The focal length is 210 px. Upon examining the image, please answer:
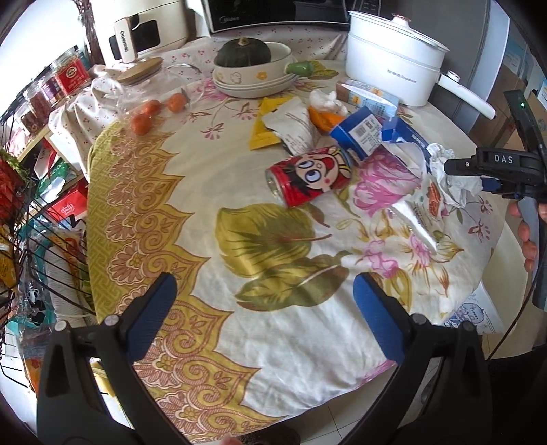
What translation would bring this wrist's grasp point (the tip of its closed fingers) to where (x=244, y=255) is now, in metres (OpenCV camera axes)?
(-0.020, 0.005, 0.075)

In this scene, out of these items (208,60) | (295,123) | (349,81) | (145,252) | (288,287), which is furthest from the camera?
(208,60)

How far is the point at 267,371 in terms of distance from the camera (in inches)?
5.88

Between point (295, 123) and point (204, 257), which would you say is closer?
point (204, 257)

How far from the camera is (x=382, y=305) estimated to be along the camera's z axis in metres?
0.074

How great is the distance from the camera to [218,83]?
330mm

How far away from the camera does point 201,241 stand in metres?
0.216

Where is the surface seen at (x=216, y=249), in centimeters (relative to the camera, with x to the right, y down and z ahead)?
(-5.0, 3.4, 21.1)

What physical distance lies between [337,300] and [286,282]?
52 millimetres

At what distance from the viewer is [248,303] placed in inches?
7.19

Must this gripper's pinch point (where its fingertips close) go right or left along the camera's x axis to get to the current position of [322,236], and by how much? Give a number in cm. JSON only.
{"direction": "right", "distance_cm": 6.1}

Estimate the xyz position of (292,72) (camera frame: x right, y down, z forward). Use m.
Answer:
(0.049, -0.246, 0.299)

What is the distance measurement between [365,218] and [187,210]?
0.674ft

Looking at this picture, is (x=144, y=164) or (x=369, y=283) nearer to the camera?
(x=369, y=283)

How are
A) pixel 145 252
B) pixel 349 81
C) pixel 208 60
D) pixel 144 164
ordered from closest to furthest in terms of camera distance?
pixel 145 252 < pixel 144 164 < pixel 349 81 < pixel 208 60

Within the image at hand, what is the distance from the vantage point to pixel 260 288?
189 millimetres

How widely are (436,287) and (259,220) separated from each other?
0.722ft

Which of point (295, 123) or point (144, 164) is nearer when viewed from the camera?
point (295, 123)

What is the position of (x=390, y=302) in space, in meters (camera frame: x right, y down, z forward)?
(0.055, 0.038, 0.075)

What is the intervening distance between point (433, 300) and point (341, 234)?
0.138 m

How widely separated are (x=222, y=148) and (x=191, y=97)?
19.7cm

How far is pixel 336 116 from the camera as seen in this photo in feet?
0.903

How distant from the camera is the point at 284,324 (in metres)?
0.171

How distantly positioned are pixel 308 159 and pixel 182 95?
0.288 m

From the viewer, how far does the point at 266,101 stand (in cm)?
31.5

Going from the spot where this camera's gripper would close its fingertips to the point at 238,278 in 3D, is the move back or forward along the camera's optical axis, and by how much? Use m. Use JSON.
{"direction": "forward", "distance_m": 0.064}

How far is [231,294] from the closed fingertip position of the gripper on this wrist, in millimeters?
76
